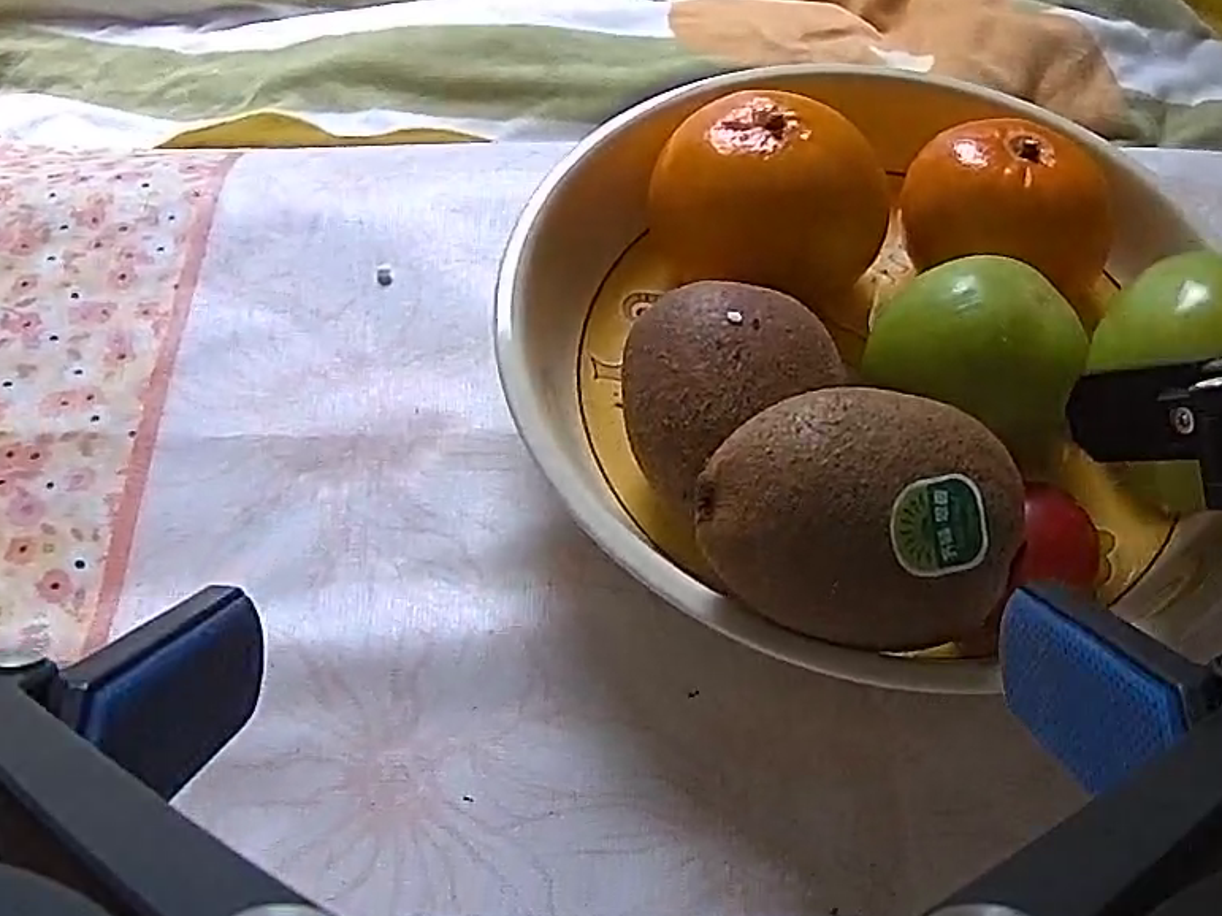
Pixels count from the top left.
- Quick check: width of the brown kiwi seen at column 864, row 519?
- about 62 mm
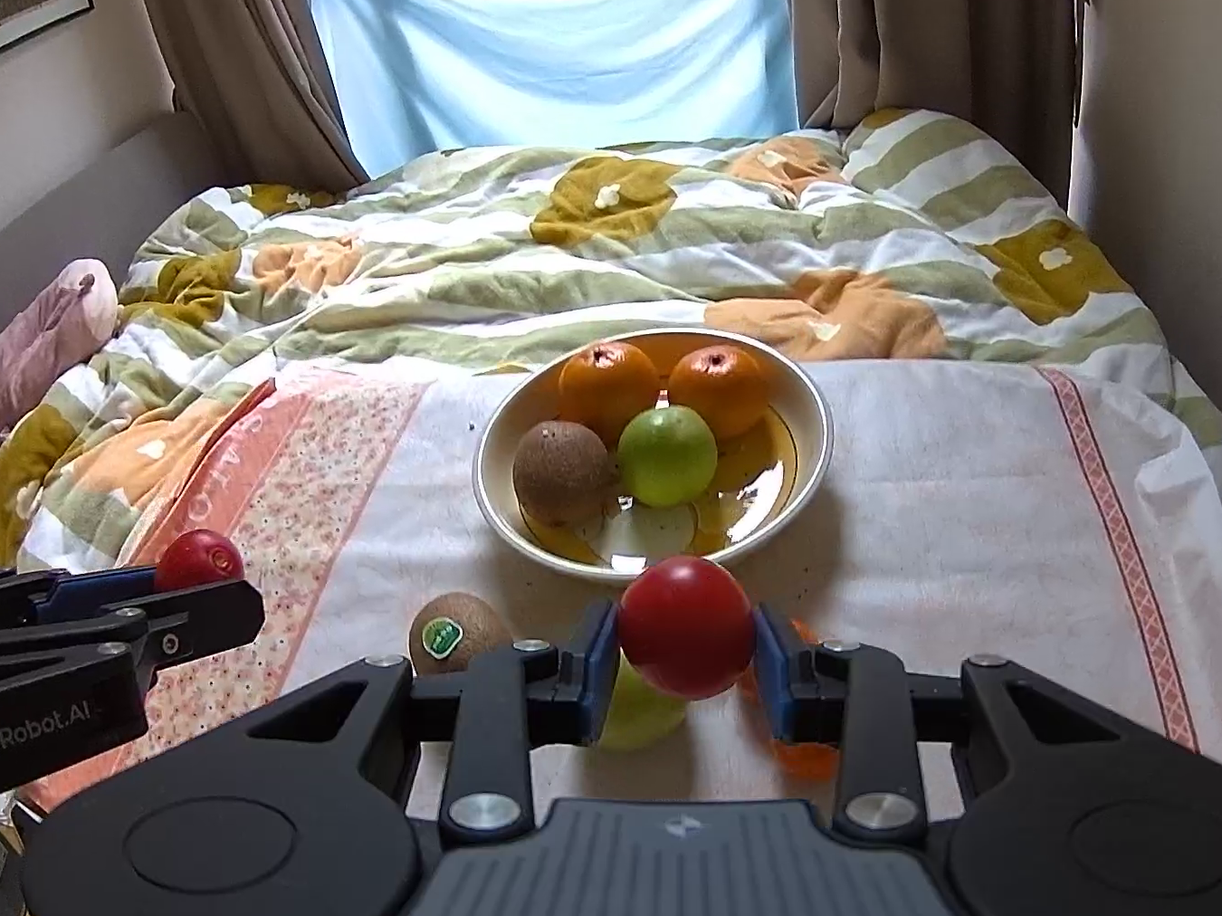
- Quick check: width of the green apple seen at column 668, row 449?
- about 51 mm
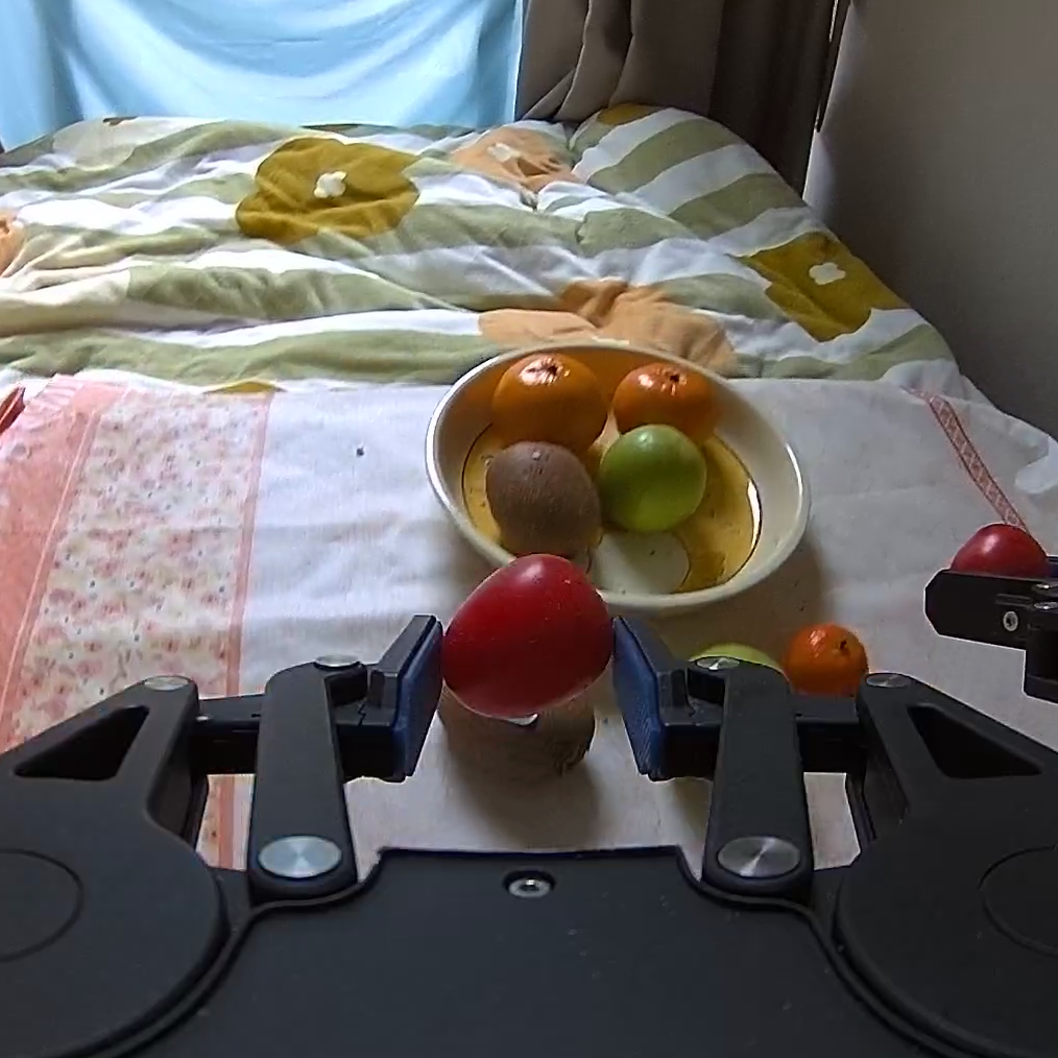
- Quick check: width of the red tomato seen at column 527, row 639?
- about 34 mm
